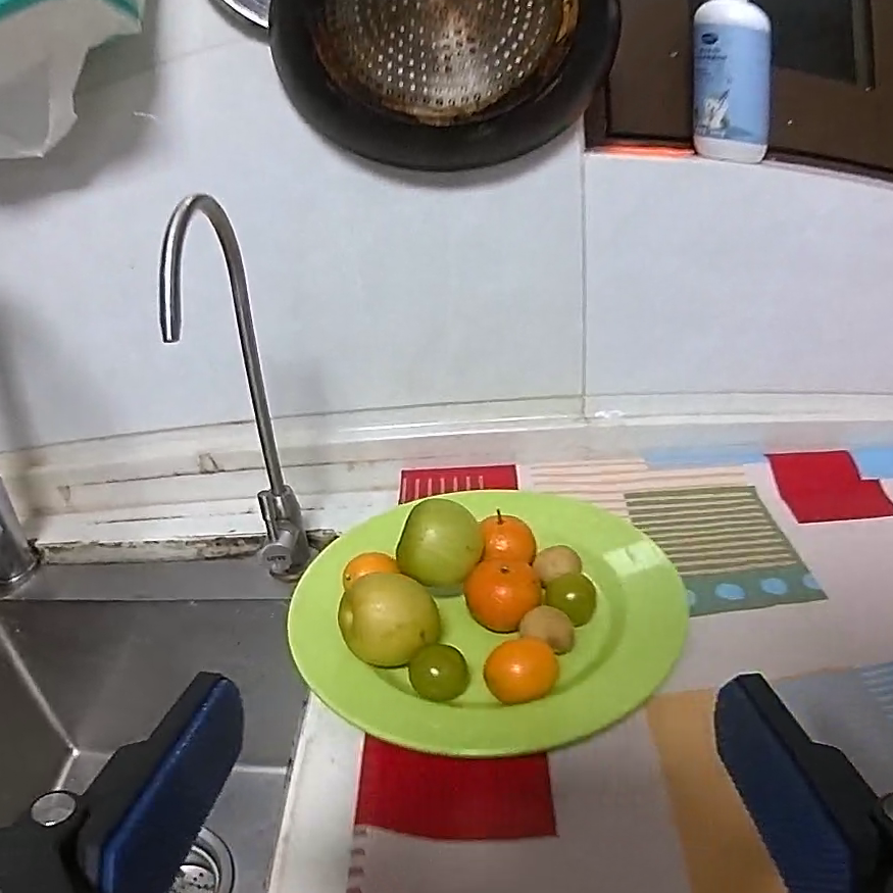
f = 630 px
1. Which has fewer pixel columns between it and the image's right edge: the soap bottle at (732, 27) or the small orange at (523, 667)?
The soap bottle.
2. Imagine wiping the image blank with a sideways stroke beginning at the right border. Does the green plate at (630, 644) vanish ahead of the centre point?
Yes.
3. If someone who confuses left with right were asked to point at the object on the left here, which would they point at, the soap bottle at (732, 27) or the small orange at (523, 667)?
The soap bottle.
